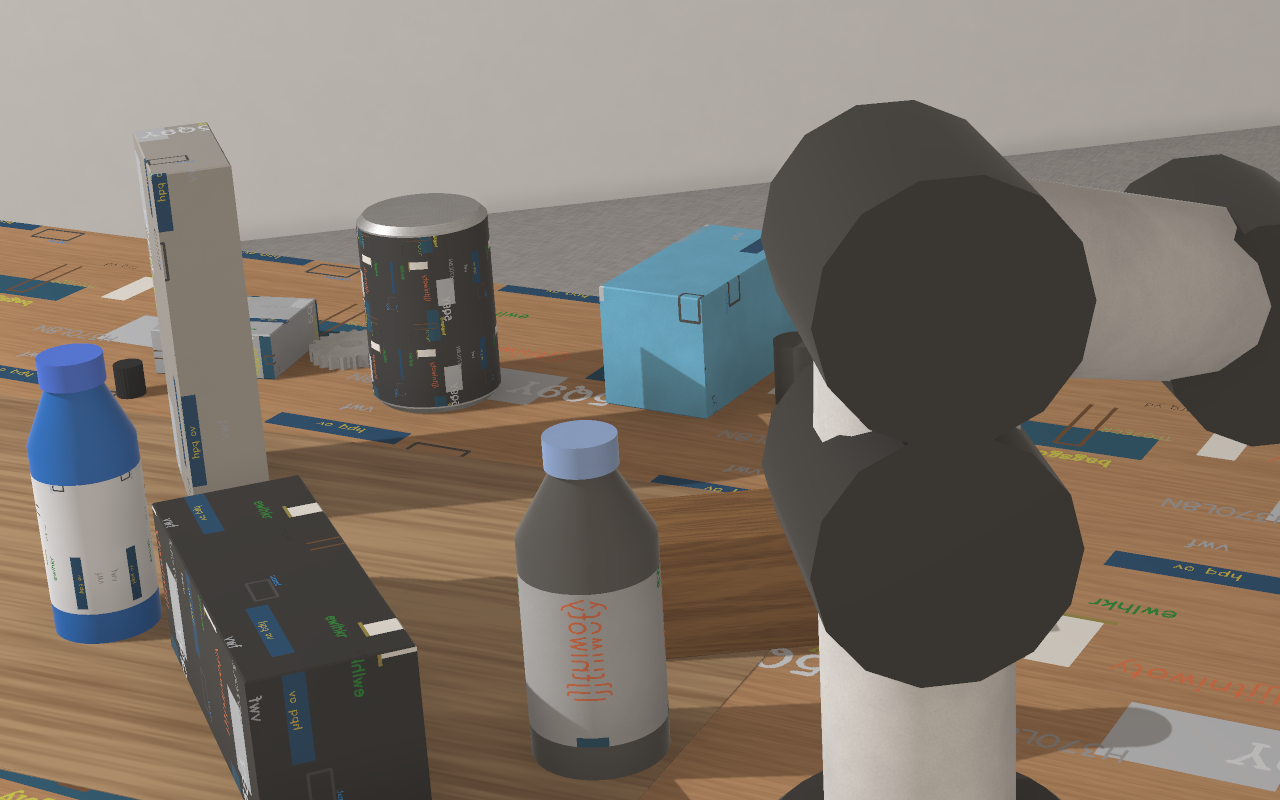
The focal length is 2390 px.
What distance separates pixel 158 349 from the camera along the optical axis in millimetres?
1432

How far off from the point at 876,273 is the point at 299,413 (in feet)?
2.291

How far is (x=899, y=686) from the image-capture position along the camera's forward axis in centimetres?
78.9

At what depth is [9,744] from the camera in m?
1.013

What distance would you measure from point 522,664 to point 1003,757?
30.0 centimetres

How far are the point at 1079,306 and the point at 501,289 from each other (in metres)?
0.855

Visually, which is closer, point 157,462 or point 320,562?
point 320,562

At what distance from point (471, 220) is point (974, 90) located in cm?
344.5

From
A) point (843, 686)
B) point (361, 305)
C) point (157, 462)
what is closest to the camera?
point (843, 686)

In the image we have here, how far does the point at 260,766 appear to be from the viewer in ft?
2.989

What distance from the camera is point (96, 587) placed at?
1.088 m

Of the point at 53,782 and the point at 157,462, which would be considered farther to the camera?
the point at 157,462

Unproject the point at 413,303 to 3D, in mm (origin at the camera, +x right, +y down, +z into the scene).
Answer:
(-126, -54, 1324)

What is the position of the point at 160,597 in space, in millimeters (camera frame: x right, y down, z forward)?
(-229, 94, 1142)

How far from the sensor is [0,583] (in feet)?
3.828

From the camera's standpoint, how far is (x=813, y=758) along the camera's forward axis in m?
0.965

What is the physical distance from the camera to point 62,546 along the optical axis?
42.63 inches

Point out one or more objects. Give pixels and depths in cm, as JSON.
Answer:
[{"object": "gear", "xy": [341, 350], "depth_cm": 143.6}, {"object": "cap", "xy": [129, 378], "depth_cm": 139.6}]
